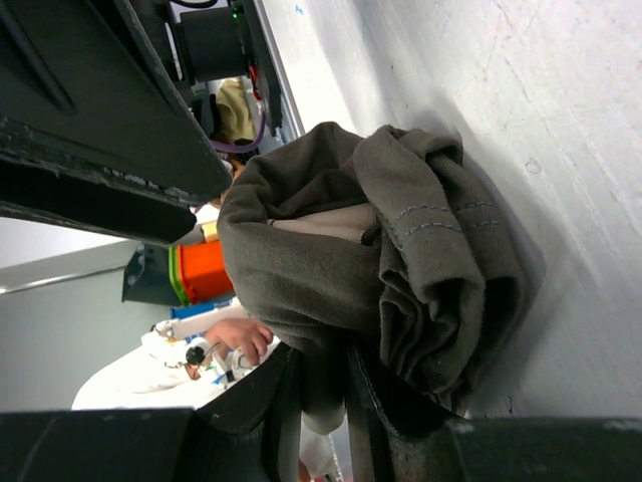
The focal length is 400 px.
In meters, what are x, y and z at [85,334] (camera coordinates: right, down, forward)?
(-1.010, 0.363, 1.621)

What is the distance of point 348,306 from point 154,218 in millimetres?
67

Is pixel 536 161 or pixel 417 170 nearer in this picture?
pixel 536 161

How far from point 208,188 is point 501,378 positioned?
0.308 ft

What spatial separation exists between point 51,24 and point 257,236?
6.4cm

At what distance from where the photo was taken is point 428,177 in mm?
90

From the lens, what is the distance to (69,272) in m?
1.673

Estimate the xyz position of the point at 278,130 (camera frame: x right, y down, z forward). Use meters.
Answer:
(-0.047, -0.109, 0.368)

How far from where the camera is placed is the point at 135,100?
0.091m

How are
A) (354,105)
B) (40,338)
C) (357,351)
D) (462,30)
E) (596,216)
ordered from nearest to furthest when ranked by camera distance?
(596,216) → (462,30) → (357,351) → (354,105) → (40,338)

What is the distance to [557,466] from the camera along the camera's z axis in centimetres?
2.9

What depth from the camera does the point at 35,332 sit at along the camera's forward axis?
5.300ft

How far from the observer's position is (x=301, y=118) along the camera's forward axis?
30.3 cm

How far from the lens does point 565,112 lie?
0.061 metres

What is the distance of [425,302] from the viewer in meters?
0.086

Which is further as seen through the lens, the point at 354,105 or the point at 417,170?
the point at 354,105

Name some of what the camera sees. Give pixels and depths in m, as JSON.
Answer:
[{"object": "light tan waistband strip", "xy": [321, 224], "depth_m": 0.115}, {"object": "underwear", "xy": [401, 261], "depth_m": 0.092}]

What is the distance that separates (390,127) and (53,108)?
0.081 m
